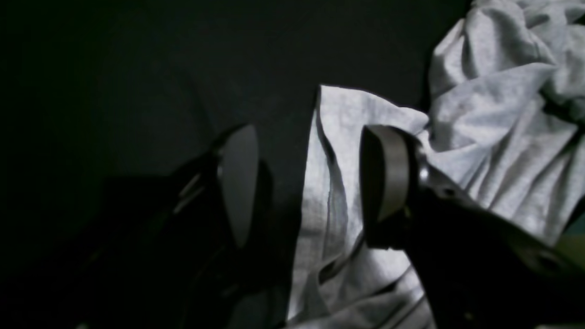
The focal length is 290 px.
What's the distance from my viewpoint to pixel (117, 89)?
approximately 22.4 cm
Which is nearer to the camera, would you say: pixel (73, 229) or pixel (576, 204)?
pixel (73, 229)
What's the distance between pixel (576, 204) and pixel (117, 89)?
approximately 44.6 cm
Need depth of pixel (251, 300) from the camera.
approximately 20.3 cm
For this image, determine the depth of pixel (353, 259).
approximately 22.1 cm
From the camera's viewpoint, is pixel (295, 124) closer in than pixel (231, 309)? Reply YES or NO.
NO
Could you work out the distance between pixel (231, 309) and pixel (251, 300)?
approximately 1.4 cm
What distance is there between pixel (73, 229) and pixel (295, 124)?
approximately 17.0 cm
